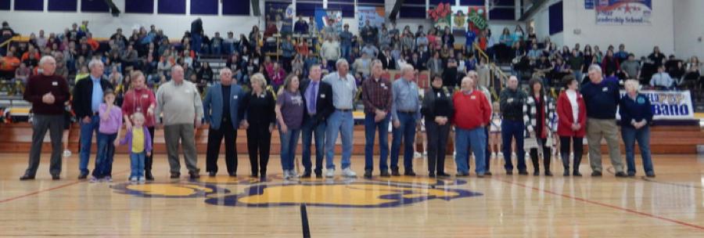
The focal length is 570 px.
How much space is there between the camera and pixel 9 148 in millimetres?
14227

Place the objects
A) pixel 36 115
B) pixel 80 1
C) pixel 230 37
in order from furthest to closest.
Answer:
pixel 80 1, pixel 230 37, pixel 36 115

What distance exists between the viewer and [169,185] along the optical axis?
6.52 meters

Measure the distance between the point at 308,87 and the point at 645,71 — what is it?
17.4 metres

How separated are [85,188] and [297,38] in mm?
16186

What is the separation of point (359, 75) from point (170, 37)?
1234cm

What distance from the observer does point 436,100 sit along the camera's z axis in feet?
25.5

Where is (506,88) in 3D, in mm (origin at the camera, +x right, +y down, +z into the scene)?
(2268, -454, 8375)

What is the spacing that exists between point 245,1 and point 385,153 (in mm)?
19737

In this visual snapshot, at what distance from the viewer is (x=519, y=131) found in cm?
805

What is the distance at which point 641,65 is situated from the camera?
21531 millimetres

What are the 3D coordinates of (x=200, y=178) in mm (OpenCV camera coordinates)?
(-1986, 775, 7484)

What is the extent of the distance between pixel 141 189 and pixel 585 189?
15.4 feet

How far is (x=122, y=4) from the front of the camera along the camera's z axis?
25578mm

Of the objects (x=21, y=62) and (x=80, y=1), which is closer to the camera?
(x=21, y=62)

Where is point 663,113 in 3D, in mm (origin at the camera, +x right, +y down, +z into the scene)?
(8689, -142, 15898)

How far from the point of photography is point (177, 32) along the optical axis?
2539 cm

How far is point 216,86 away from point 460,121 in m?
3.42

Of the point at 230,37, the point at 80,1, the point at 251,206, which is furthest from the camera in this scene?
the point at 80,1

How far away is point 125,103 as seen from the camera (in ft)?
24.1

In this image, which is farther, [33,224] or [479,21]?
[479,21]

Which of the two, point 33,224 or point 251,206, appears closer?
point 33,224

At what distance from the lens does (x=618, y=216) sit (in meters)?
4.15
